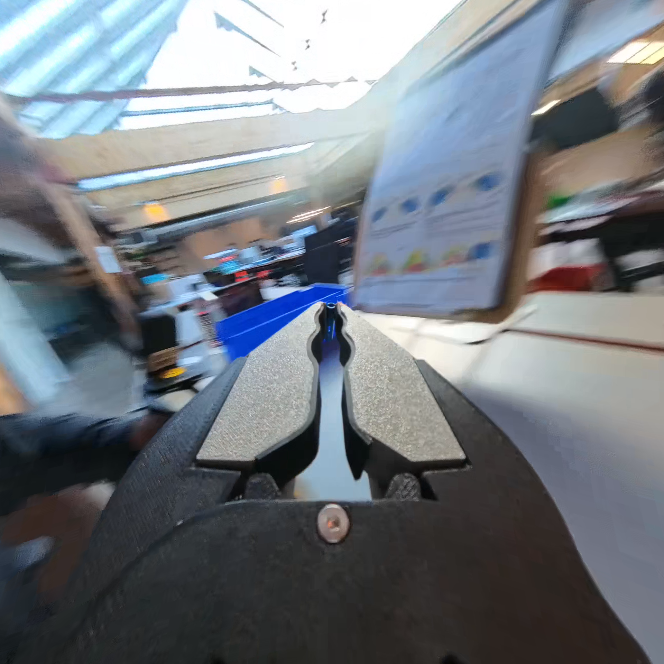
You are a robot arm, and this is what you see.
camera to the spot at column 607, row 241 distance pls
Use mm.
1354 millimetres.
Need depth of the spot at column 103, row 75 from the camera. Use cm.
391.0 centimetres.
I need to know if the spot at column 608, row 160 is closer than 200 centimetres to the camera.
Yes.
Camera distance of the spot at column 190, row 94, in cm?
444.5 centimetres.
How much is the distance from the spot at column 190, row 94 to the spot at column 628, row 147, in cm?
567.3 centimetres.
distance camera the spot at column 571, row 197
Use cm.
146.4 centimetres.
